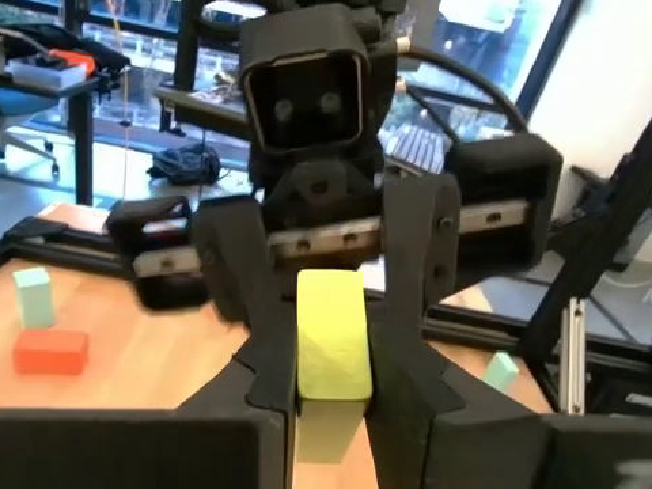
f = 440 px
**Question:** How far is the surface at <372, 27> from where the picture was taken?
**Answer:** 18.3 cm

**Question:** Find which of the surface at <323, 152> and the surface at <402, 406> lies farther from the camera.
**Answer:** the surface at <323, 152>

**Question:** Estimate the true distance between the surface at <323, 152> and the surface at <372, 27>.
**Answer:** 5.4 cm

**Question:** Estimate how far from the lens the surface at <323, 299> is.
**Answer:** 9.7 cm

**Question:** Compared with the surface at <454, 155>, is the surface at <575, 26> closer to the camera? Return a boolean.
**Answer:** false

